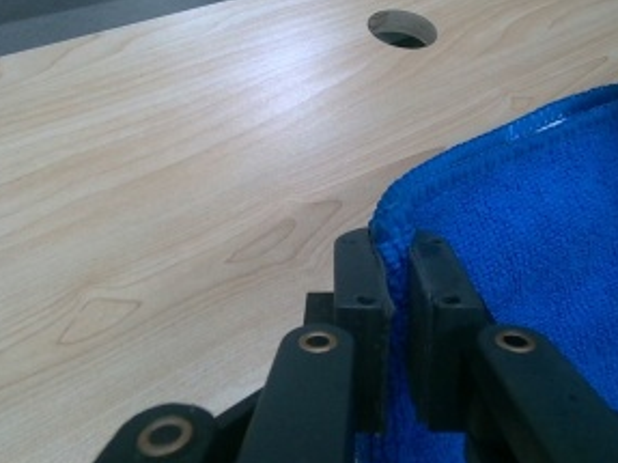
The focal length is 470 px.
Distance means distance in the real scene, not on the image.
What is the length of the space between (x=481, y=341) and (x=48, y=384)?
0.158 m

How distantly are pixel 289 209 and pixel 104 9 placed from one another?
4.552ft

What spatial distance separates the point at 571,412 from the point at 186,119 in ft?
0.778

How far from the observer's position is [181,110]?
0.257 meters

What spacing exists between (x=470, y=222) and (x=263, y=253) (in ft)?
0.384

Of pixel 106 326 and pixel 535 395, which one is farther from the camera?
pixel 106 326

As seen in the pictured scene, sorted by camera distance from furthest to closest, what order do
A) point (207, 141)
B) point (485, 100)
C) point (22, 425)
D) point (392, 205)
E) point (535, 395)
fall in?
point (485, 100) > point (207, 141) > point (22, 425) > point (392, 205) > point (535, 395)

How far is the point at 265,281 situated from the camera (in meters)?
0.197

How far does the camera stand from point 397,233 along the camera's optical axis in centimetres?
9.6

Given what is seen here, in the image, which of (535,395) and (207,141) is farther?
(207,141)

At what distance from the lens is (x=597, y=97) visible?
11.5 cm

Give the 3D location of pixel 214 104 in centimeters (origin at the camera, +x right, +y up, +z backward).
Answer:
(-5.2, 7.0, -26.2)

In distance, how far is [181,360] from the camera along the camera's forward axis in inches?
6.89

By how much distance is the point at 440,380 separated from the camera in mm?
75

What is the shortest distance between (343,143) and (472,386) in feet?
0.635

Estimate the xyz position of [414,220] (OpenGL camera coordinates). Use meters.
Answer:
(0.023, 0.002, -0.099)

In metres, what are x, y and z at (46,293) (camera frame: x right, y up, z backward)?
(-0.102, -0.025, -0.188)

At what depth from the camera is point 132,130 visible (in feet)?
0.809

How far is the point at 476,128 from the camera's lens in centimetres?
26.6

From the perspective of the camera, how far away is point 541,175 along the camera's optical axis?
0.359 feet

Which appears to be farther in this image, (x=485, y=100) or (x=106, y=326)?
(x=485, y=100)

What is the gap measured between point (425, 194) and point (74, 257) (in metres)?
0.158

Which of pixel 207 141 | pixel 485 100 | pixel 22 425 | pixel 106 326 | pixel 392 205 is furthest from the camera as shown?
pixel 485 100
